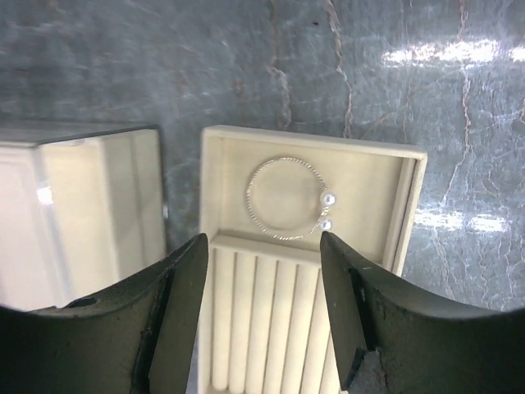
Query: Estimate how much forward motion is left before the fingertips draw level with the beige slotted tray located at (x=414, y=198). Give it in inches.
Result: 1.7 in
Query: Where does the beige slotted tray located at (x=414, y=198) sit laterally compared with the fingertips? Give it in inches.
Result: 3.6 in right
